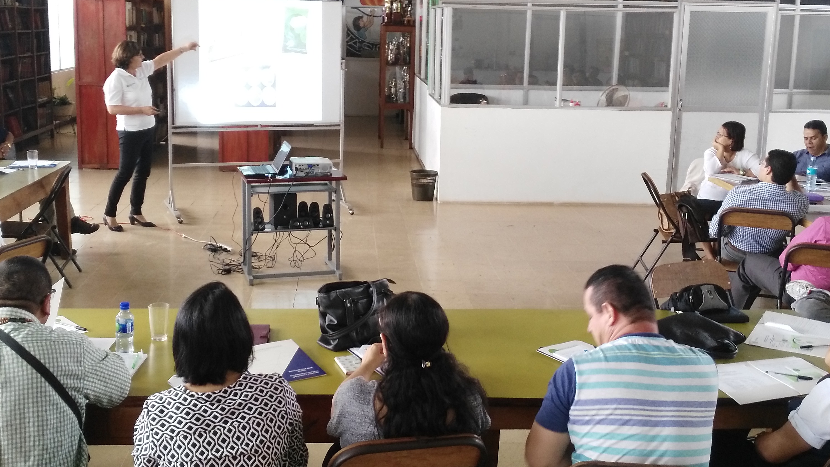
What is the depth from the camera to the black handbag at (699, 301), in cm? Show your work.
Edge pixels: (666, 300), (749, 320)
True size across the view: about 32.1 cm
Size in the image = sqrt((749 - 666)^2 + (320 - 300)^2) = 85 px
Focal length: about 860 px
Distance = focal length * true size / size in the image = 860 * 32.1 / 85 = 324.8 cm
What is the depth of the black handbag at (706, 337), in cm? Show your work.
Edge pixels: (658, 320), (737, 352)
True size across the view: about 28.1 cm
Size in the image = sqrt((737 - 658)^2 + (352 - 320)^2) = 85 px
Distance = focal length * true size / size in the image = 860 * 28.1 / 85 = 284.3 cm
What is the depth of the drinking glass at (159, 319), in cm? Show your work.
Edge pixels: (158, 302), (158, 341)
True size across the view: about 13.2 cm
Size in the image = 341 - 302 = 39 px
Distance = focal length * true size / size in the image = 860 * 13.2 / 39 = 291.1 cm
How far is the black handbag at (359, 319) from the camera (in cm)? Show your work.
Edge pixels: (317, 295), (393, 295)
True size across the view: about 25.8 cm
Size in the image = 393 - 317 = 76 px
Distance = focal length * true size / size in the image = 860 * 25.8 / 76 = 291.9 cm
